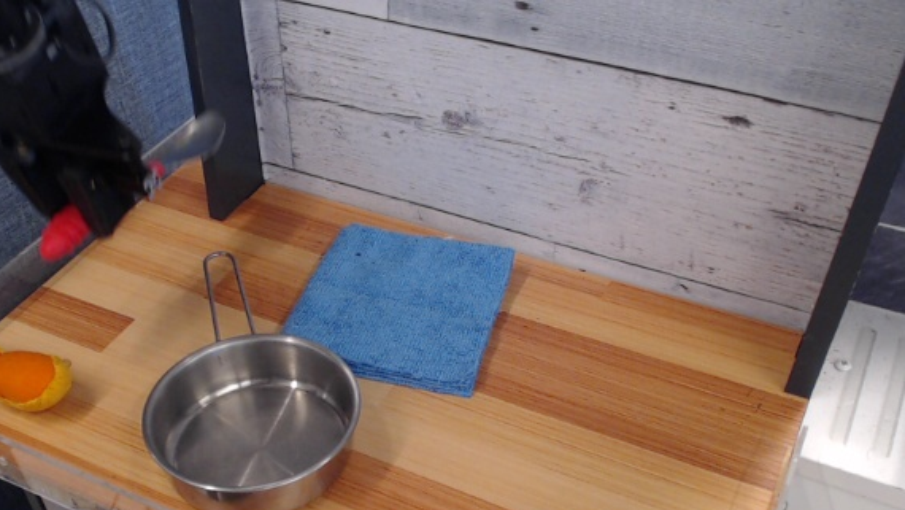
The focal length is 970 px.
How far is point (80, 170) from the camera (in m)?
0.421
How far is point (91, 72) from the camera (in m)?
0.416
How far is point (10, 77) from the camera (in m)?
0.372
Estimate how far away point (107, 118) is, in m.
0.415
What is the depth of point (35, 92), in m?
0.389
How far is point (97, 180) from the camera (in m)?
0.424
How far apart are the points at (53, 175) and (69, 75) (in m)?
0.069
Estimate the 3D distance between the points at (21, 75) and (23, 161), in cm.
6.8
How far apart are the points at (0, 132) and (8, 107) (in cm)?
4.0
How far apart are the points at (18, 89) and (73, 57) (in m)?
0.032
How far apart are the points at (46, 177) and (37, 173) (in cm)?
0.7
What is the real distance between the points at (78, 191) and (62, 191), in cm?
4.9
